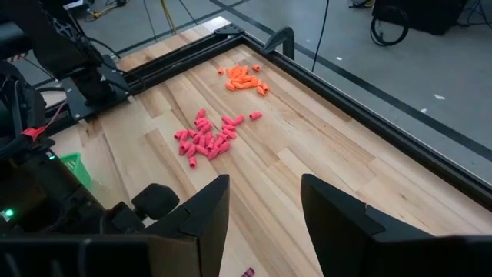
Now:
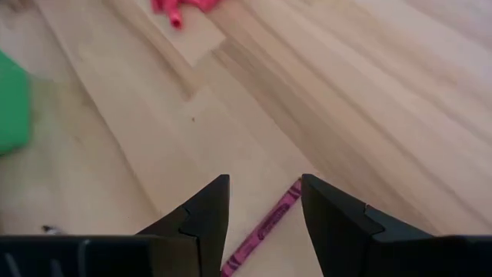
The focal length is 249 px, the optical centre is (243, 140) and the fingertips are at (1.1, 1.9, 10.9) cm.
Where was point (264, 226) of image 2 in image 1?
out of view
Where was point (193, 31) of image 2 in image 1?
[201, 170]
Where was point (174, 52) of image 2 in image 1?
[189, 183]
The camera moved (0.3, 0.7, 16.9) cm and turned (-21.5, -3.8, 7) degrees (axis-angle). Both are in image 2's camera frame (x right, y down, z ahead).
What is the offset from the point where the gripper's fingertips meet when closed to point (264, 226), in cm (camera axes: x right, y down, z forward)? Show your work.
Match in image 1: out of view, so can't triangulate
Depth by eye ≈ 17.0 cm
Right of the camera = (x - centre x) × depth / focal length = (264 - 243) × 17.0 / 249 = 1.4 cm
Down from the camera = (y - centre y) × depth / focal length = (226 - 140) × 17.0 / 249 = 5.9 cm
Offset = (right, down, depth) - fingertips = (1.4, 5.9, 17.0) - (1.1, 1.9, 10.9) = (0.3, 4.0, 6.1) cm
Between the fingers? no
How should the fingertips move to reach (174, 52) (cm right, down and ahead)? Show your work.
Match in image 1: (189, 183)
Lens distortion: small
Corrected for the turn = (189, 183) rotated by (21.5, 3.8, -7) degrees = (206, 94)
Shift in y = 94 - 52 = 42 px
Pixels from centre = 94 - 140 = -46 px
Depth = (focal length × move down - pixels from centre × move ahead) / shift = (249 × 0.7 - (-46) × 16.9) / 42 = (174.3 - (-777.4)) / 42 = 951.7 / 42 = 22.7 cm
Right of the camera = (x - centre x) × depth / focal length = (174 - 243) × 22.7 / 249 = -6.3 cm
Down from the camera = (y - centre y) × depth / focal length = (52 - 140) × 22.7 / 249 = -8.0 cm
Offset = (right, down, depth) - fingertips = (-6.3, -8.0, 22.7) - (1.1, 1.9, 10.9) = (-7.4, -9.9, 11.8) cm
Between the fingers? no
